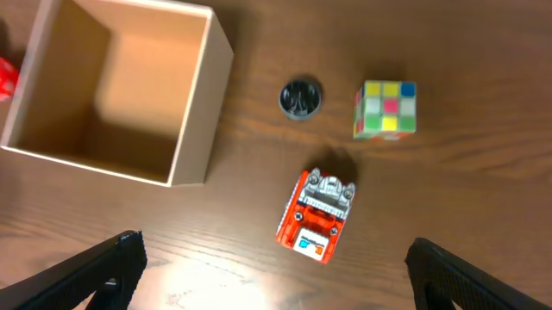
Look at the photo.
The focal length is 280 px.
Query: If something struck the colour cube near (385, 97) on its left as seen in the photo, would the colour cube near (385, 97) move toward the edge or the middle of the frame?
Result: The edge
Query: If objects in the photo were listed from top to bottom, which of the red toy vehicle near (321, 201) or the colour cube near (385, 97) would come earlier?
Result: The colour cube
